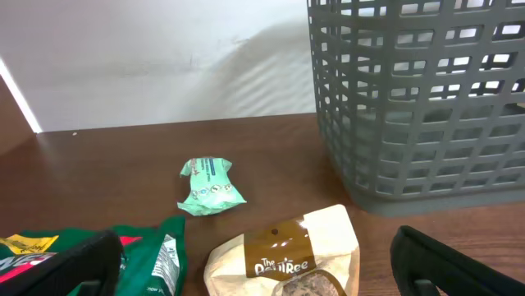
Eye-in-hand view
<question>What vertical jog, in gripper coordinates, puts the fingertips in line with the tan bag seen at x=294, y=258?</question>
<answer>Down by 0.136 m.</answer>
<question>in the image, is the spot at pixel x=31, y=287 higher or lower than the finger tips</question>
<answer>Lower.</answer>
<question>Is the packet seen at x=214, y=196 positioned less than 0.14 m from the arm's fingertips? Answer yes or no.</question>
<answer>No.</answer>
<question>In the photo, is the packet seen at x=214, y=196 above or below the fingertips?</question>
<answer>Above.</answer>
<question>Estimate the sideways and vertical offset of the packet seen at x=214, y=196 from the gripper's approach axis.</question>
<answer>Left by 0.062 m, down by 0.130 m.</answer>
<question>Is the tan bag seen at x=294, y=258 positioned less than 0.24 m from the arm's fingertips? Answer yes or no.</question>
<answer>Yes.</answer>
